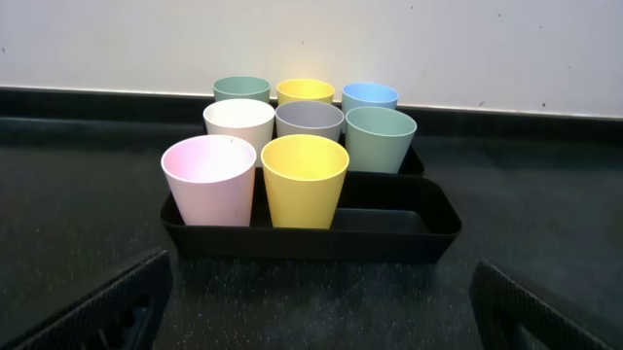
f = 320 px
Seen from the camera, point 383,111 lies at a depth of 15.7 in.
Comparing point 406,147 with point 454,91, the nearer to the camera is point 406,147.
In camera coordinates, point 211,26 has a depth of 18.9 in.
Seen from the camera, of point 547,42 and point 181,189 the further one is point 547,42.
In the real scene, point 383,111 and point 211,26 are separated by 11.6 in, point to point.
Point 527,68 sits 20.8 in from the camera.
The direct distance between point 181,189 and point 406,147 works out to 9.4 in.
